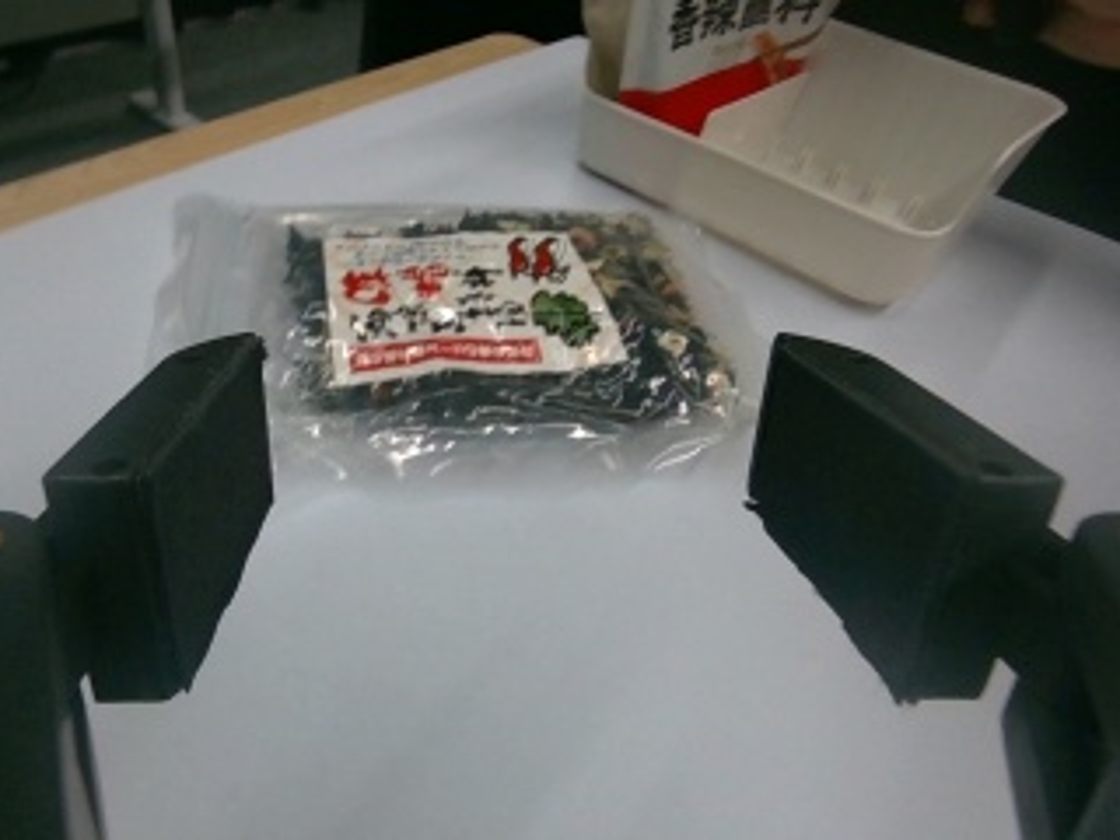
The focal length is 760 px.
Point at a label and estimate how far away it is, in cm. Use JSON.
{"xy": [463, 302], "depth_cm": 33.0}
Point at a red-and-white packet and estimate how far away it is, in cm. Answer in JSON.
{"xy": [708, 47], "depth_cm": 43.0}
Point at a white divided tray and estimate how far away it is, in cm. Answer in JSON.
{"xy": [838, 169], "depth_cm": 49.7}
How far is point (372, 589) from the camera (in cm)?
25.5
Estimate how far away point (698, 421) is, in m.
0.311
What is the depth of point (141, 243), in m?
0.376
